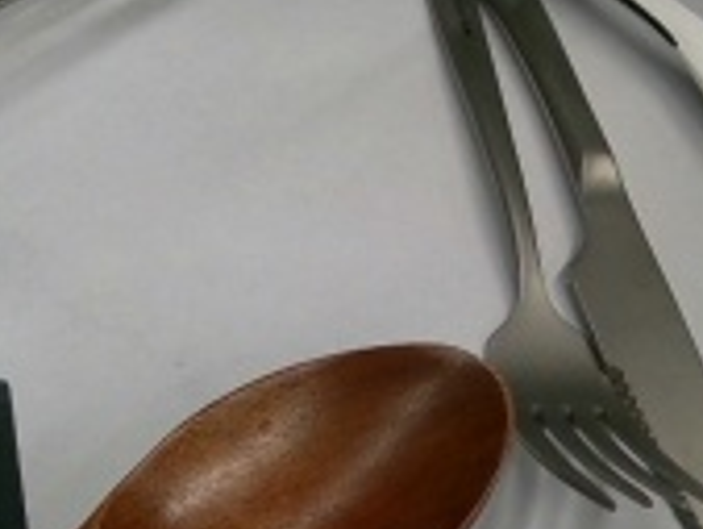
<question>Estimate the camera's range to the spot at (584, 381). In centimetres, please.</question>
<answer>Looks like 16.4 centimetres.</answer>
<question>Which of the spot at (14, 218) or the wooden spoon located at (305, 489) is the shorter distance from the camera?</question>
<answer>The wooden spoon located at (305, 489) sits closer.</answer>
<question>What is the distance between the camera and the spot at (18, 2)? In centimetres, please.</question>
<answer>Somewhere near 23.5 centimetres.</answer>
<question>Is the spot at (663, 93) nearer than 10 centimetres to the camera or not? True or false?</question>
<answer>False.</answer>
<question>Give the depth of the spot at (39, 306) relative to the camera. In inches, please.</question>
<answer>Its depth is about 6.6 inches.</answer>
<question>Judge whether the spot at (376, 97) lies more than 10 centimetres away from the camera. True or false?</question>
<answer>True.</answer>
